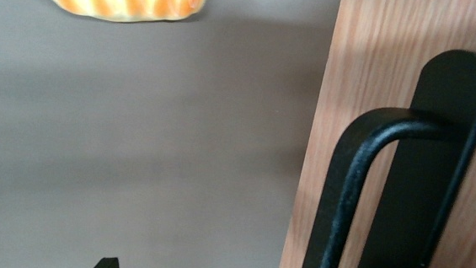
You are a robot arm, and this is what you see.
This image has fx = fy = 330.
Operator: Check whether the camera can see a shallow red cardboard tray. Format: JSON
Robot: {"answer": false}
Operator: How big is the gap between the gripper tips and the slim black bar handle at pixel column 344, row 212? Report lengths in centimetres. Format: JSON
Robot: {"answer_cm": 8.3}
